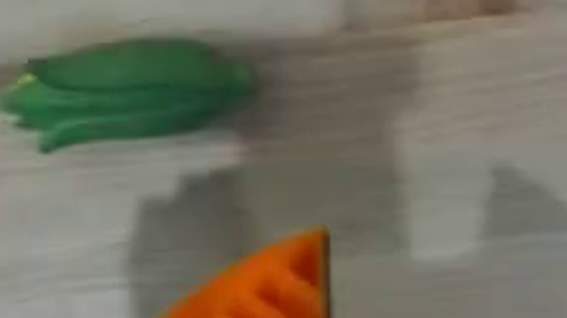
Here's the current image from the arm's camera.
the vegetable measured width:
3.7 centimeters
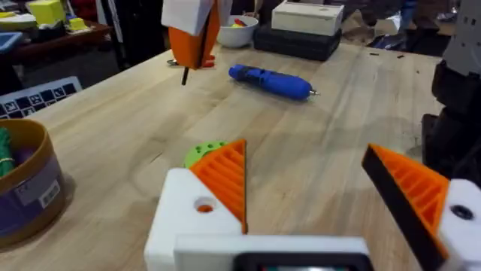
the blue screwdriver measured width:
4.7 centimeters
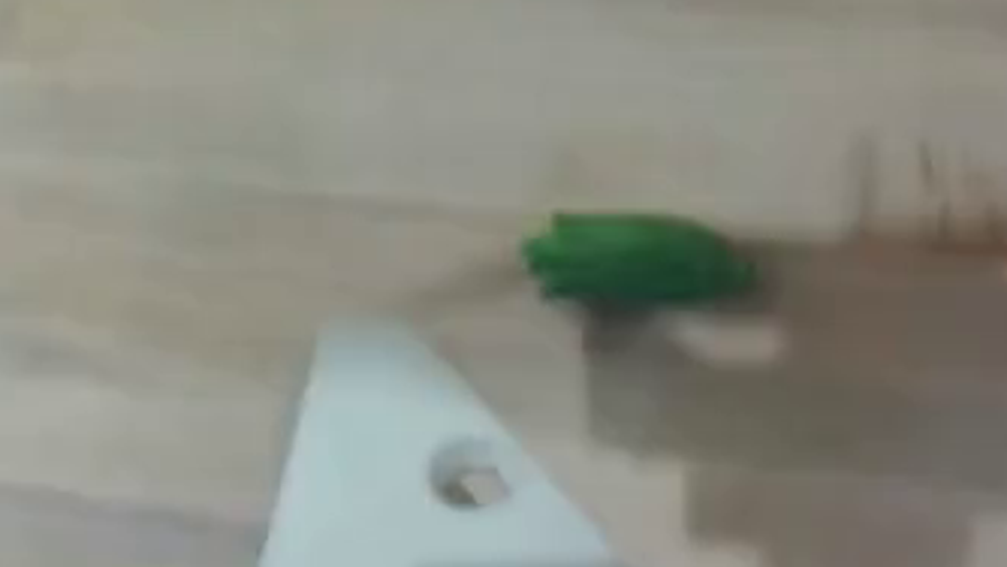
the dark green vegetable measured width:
4.4 centimeters
